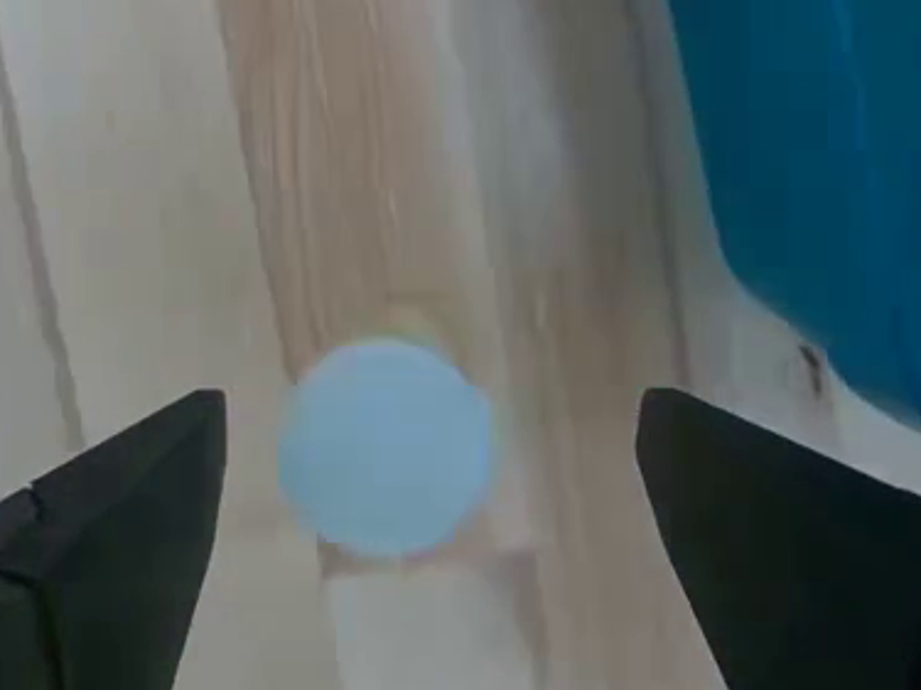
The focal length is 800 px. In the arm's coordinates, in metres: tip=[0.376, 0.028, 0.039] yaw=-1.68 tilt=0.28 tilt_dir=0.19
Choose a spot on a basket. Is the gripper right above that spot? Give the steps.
Basket: at (909, 131)
Spot straight below the gripper: (437, 417)
Offset right in the image ≈ 0.088 m
Offset up in the image ≈ 0.043 m
Image right, in the arm's axes = (cos(yaw), sin(yaw)) = (cos(-1.68), sin(-1.68)) = (-0.109, -0.994)
Image up, in the arm's axes = (-sin(yaw), cos(yaw)) = (0.994, -0.109)
Move = offset right * image right + offset up * image up = 0.088 * (-0.109, -0.994) + 0.043 * (0.994, -0.109) = (0.033, -0.092) m
Target = tip + move = (0.376, 0.028) + (0.033, -0.092) = (0.409, -0.064) m
Length of the move = sqrt(0.033^2 + (-0.092)^2) = 0.098 m
Lined up (within 0.02 m)? 0.098 >= 0.02, so no
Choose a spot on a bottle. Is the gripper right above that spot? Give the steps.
Bottle: at (386, 448)
Spot straight below the gripper: (437, 417)
Offset right in the image ≈ -0.006 m
Offset up in the image ≈ -0.001 m
Image right, in the arm's axes = (cos(yaw), sin(yaw)) = (cos(-1.68), sin(-1.68)) = (-0.109, -0.994)
Image up, in the arm's axes = (-sin(yaw), cos(yaw)) = (0.994, -0.109)
Move = offset right * image right + offset up * image up = -0.006 * (-0.109, -0.994) + (-0.001) * (0.994, -0.109) = (0.000, 0.006) m
Target = tip + move = (0.376, 0.028) + (0.000, 0.006) = (0.376, 0.034) m
Length of the move = sqrt(0.000^2 + 0.006^2) = 0.006 m
Lined up (within 0.02 m)? 0.006 < 0.02, so yes
